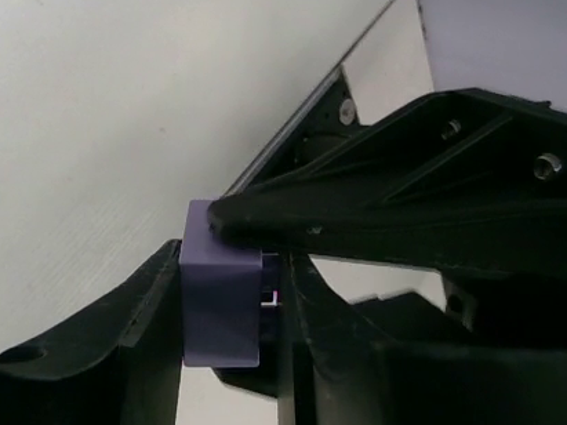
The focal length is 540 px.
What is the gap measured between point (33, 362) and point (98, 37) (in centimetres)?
33.5

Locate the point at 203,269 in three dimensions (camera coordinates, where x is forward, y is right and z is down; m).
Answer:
(0.125, -0.019, 0.013)

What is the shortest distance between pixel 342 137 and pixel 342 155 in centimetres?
42.7

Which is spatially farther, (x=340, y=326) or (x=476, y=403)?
(x=340, y=326)

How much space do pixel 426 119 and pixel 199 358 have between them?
9.0cm

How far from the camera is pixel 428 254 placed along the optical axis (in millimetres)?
117

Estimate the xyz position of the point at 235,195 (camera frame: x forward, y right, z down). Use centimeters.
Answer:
(13.3, -1.2, -0.4)

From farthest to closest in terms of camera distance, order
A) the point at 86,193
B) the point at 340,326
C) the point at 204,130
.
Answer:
the point at 204,130, the point at 86,193, the point at 340,326

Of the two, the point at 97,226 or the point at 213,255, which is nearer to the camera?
the point at 213,255

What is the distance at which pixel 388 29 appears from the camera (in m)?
0.66

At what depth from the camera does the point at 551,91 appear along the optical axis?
699 millimetres

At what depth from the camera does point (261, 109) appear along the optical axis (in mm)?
507

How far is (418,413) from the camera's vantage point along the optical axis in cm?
3.3

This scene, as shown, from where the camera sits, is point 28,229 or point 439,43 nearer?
point 28,229

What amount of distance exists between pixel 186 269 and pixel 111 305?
1.19 inches

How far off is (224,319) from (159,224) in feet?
1.04

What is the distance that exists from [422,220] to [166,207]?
0.35 metres

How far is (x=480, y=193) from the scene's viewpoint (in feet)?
0.42

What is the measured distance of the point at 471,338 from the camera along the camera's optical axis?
162 millimetres

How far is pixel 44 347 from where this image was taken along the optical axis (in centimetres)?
7.6

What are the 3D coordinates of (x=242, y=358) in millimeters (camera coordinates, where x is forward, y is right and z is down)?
(137, -11, 37)

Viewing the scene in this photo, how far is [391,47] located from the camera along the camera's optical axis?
2.207 feet

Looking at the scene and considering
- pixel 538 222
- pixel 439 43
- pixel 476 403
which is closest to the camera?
pixel 476 403
